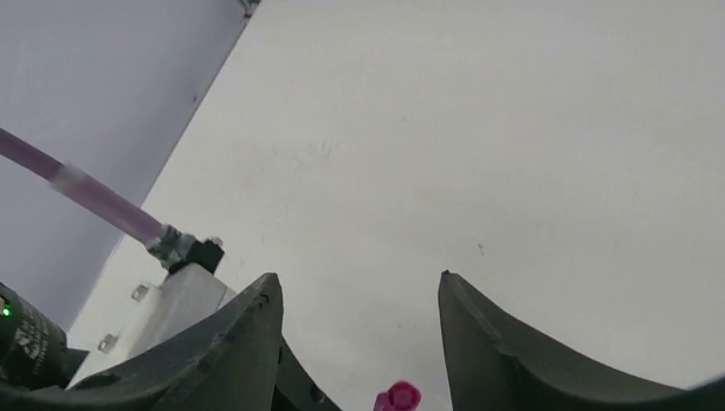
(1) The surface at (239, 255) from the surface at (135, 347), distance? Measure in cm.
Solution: about 44.0cm
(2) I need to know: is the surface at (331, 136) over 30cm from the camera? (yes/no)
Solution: yes
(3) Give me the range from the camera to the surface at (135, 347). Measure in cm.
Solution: about 14.6cm
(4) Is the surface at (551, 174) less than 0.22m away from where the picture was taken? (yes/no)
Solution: no
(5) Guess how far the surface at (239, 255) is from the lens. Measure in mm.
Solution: about 579mm
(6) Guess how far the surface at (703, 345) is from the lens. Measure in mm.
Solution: about 336mm
